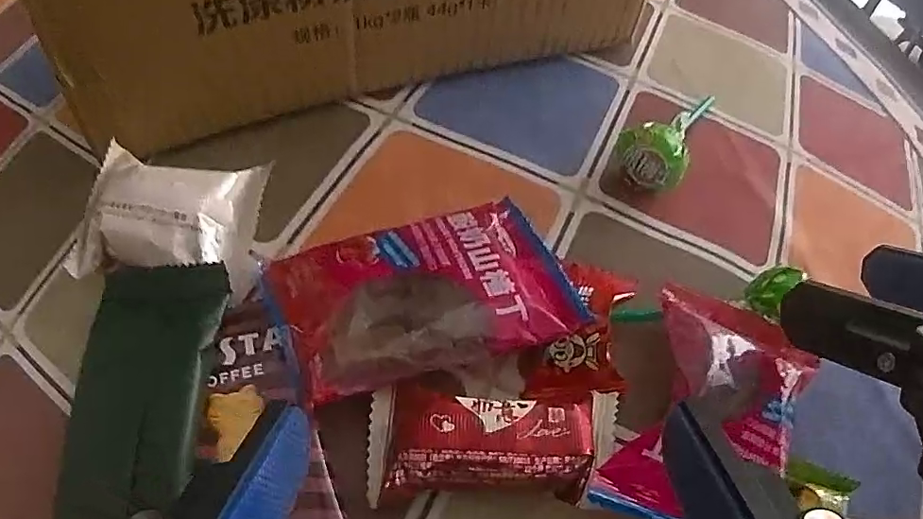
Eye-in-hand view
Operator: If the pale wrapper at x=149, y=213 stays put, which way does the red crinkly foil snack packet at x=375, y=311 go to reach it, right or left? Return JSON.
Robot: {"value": "left"}
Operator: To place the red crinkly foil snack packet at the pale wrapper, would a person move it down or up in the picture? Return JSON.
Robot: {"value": "up"}
